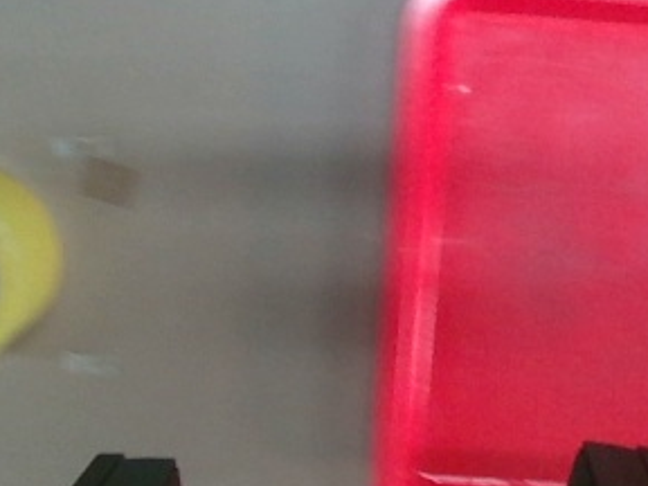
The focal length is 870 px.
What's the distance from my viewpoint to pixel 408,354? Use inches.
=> Somewhere near 19.4 in.
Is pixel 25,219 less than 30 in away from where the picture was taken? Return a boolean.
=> true
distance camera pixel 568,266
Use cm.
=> It's about 50.0 cm away.
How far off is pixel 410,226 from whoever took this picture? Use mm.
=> Approximately 474 mm.
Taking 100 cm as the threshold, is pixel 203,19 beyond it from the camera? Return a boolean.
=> false
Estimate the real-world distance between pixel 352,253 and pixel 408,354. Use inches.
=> Estimated: 2.7 in.
